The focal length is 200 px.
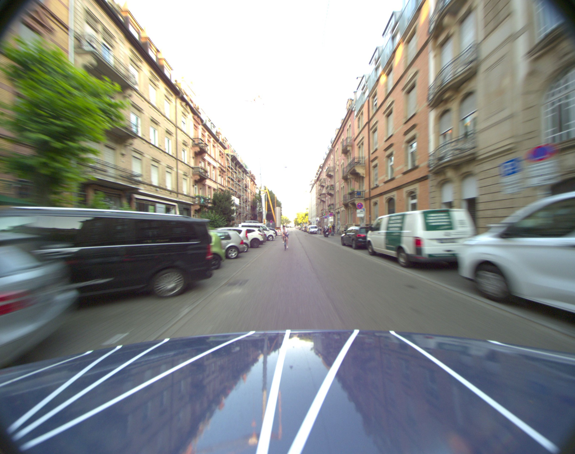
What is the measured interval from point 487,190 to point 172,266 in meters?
11.2

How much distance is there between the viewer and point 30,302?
221 centimetres

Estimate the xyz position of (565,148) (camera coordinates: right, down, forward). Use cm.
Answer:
(765, -224, 559)

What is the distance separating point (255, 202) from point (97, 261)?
51463mm

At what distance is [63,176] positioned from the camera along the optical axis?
6813 millimetres

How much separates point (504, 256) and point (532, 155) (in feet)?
11.3

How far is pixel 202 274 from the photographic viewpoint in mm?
4902

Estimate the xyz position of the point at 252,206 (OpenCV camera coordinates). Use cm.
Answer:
(-1100, -684, 6083)

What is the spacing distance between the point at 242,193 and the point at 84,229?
45.7 meters

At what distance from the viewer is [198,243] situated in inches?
191

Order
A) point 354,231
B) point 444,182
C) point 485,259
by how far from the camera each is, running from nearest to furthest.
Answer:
point 485,259
point 444,182
point 354,231

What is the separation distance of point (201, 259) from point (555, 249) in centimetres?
621

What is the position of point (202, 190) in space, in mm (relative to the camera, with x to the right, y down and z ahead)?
(-11989, -5427, 28256)

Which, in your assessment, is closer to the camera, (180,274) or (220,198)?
(180,274)

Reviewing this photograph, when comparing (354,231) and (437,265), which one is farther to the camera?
(354,231)

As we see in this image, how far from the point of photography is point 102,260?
12.3ft

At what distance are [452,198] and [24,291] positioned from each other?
44.3 ft

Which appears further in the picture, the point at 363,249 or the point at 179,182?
the point at 179,182

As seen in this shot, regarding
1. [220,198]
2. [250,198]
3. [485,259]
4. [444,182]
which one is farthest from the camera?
[250,198]

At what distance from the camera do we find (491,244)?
3.80 meters

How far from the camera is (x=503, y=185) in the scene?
17.3ft

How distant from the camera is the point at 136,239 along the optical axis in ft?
13.5

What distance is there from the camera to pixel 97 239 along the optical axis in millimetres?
3772
